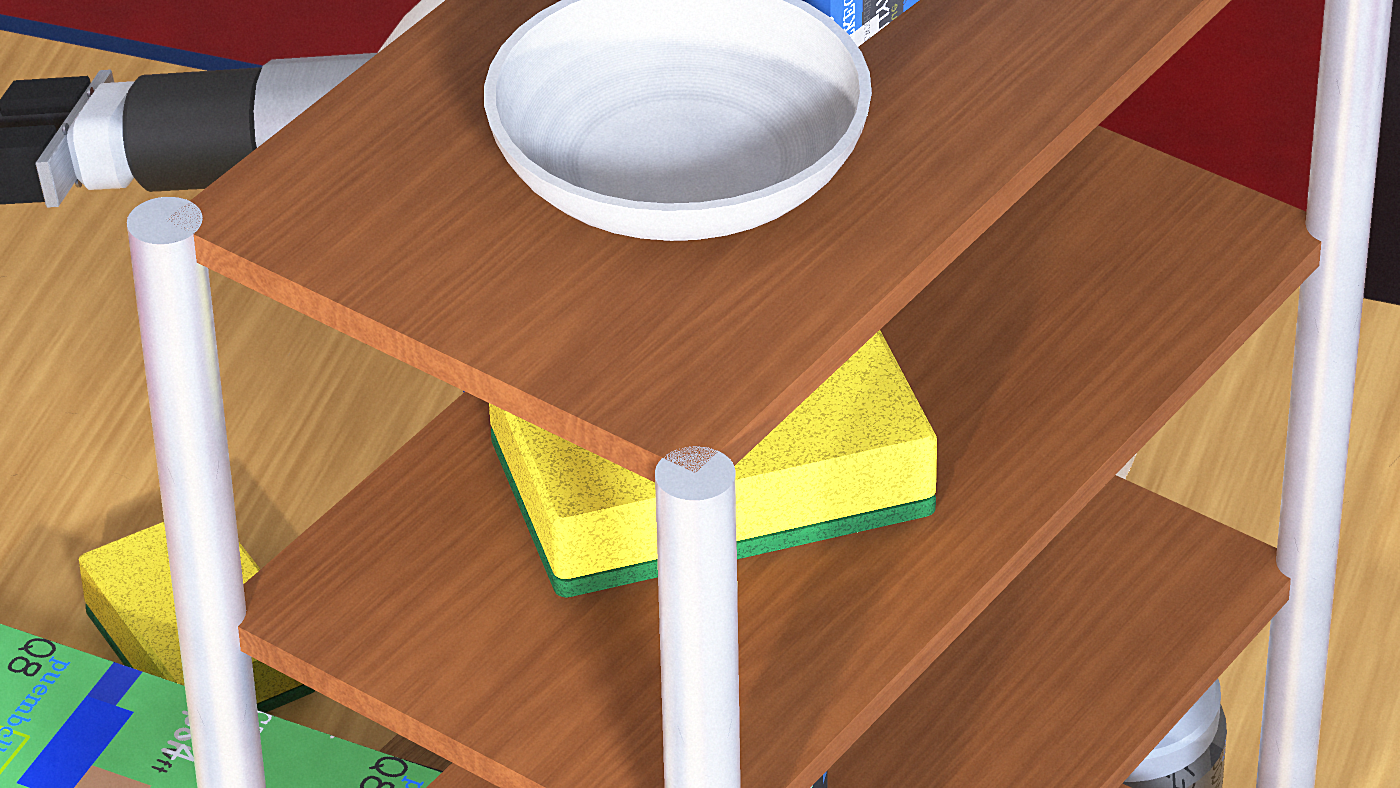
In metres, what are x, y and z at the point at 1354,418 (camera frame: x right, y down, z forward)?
(0.279, 0.010, 1.991)

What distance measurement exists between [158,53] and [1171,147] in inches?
34.24

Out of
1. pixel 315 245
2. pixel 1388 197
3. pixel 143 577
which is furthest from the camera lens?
pixel 1388 197

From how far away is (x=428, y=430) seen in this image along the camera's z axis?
134.9cm

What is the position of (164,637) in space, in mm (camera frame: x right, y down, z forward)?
(-212, 97, 1855)

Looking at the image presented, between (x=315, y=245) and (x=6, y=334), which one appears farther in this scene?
(x=6, y=334)

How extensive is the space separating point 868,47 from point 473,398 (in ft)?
0.593

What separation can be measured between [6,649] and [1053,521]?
615 millimetres

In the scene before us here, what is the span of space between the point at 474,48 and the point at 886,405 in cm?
15.8

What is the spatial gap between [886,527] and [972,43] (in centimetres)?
14.7

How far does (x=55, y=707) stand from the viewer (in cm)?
178.4

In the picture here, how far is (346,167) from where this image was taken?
47.91 inches

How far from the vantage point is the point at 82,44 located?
3.206m

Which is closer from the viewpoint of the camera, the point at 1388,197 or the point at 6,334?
the point at 6,334

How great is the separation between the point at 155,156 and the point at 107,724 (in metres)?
0.263

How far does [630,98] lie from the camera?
48.37 inches

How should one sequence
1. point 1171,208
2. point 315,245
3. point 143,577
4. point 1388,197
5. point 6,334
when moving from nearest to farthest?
point 315,245, point 1171,208, point 143,577, point 6,334, point 1388,197

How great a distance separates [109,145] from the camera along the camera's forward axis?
1917mm

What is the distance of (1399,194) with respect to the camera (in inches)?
120.04

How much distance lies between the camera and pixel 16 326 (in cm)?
205.1

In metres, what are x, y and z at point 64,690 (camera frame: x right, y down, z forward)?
(-0.243, 0.113, 1.790)

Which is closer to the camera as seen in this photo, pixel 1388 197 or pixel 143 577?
pixel 143 577

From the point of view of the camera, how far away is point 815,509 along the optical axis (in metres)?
1.301
